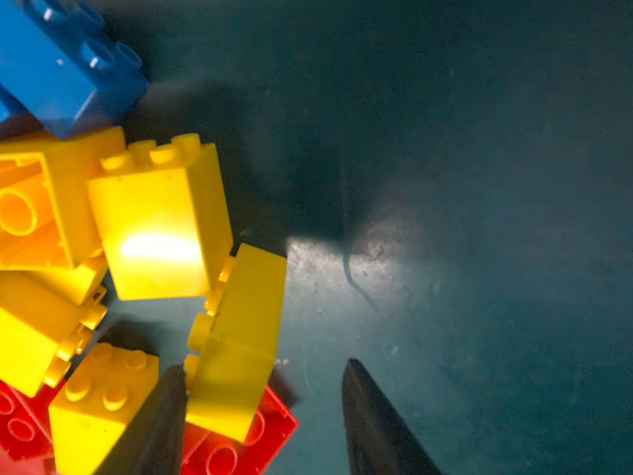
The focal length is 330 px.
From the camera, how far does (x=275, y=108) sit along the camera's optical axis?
110 mm

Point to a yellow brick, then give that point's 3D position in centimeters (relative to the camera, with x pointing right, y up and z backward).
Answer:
[238,329], at (-2.4, -2.5, -9.8)

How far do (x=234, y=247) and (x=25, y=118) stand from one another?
0.080 m

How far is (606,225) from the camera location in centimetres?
13.3

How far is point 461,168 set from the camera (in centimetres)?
12.2

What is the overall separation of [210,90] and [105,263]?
3.02 inches

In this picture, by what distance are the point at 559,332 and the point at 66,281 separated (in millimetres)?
192

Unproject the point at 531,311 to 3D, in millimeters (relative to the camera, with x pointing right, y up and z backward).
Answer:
(79, -25, -146)

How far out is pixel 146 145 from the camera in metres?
0.091

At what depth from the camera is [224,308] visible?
3.96 inches

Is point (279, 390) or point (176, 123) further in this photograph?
point (279, 390)

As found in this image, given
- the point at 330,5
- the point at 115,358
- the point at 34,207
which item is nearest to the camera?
the point at 34,207

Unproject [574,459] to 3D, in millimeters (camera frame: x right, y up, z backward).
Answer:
(108, -88, -178)

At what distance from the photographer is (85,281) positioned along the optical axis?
117mm

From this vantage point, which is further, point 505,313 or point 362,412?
point 505,313

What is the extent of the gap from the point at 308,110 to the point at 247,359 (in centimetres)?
7.6

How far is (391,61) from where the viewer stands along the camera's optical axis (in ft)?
0.349

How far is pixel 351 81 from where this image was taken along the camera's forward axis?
0.108 metres
